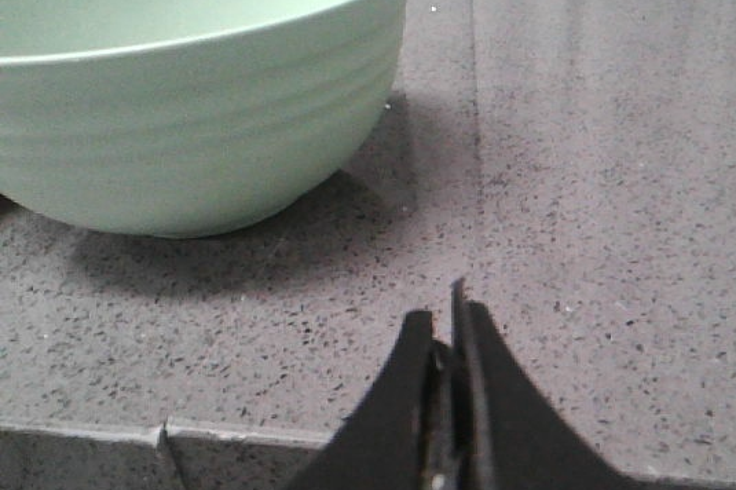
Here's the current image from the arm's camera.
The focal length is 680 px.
right shift needed to reach the bowl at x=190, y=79? True or false?
Answer:
False.
Robot self-check: advance 10 inches in gripper direction; still short of the bowl? True or false?
Answer:
False.
